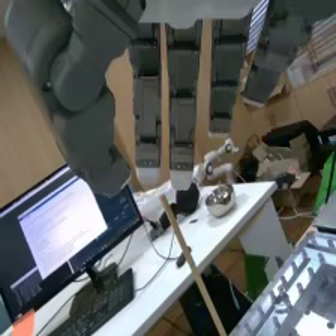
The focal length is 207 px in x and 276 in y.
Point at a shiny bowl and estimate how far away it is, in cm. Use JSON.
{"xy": [219, 200], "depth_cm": 72.3}
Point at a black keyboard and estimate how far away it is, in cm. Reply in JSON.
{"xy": [93, 306], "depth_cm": 68.9}
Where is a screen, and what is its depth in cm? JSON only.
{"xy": [60, 228], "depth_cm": 81.2}
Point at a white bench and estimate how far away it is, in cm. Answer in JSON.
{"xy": [161, 281], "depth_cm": 60.9}
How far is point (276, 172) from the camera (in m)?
2.076
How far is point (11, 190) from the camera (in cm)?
219.6
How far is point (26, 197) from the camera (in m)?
0.808
